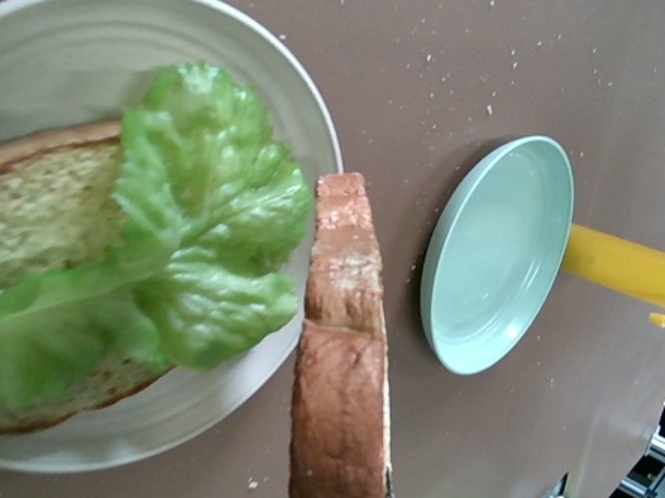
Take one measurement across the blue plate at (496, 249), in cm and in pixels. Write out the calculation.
True size ≈ 19.6 cm
Edge pixels: (449, 368), (541, 137)
Size in the image = √((541 - 449)² + (368 - 137)²) = 249 px
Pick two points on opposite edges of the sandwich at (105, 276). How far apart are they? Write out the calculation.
True size ≈ 11.1 cm
Edge pixels: (47, 130), (148, 382)
Size in the image = √((148 - 47)² + (382 - 130)²) = 271 px
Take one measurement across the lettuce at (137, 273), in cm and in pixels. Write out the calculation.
True size ≈ 15.2 cm
Edge pixels: (0, 397), (282, 144)
Size in the image = √((282 - 0)² + (397 - 144)²) = 379 px
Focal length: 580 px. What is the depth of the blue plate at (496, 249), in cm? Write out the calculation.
Depth = focal length × true size / size in the image = 580 × 19.6 / 249 = 45.7 cm
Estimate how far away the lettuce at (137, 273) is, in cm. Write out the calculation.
Depth = focal length × true size / size in the image = 580 × 15.2 / 379 = 23.3 cm
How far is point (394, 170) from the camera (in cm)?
37.0
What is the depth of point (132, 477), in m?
0.30
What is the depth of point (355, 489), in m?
0.11
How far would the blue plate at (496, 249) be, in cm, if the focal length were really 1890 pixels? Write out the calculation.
Depth = focal length × true size / size in the image = 1890 × 19.6 / 249 = 148.8 cm
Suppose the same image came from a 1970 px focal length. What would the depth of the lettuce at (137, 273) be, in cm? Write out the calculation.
Depth = focal length × true size / size in the image = 1970 × 15.2 / 379 = 79.0 cm
